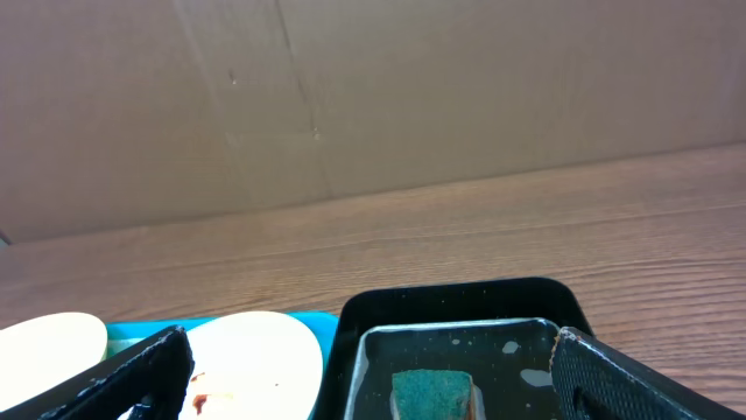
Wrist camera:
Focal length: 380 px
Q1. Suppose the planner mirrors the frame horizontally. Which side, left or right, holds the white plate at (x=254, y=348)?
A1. right

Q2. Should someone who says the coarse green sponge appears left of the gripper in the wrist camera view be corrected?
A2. yes

